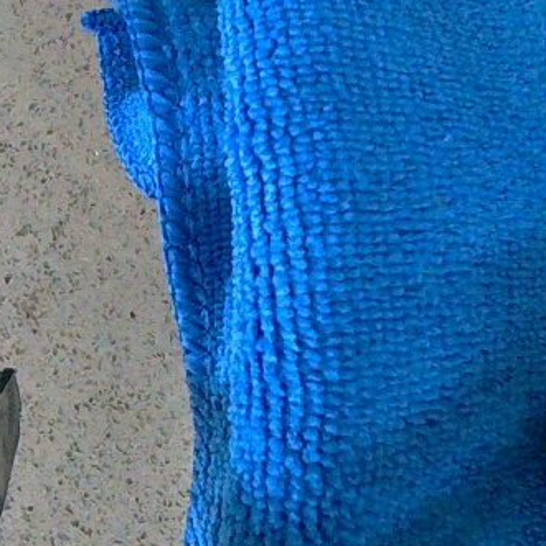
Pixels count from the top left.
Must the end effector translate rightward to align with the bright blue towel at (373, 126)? Yep
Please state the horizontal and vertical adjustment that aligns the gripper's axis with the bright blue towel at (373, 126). Right: 12 mm, then up: 41 mm
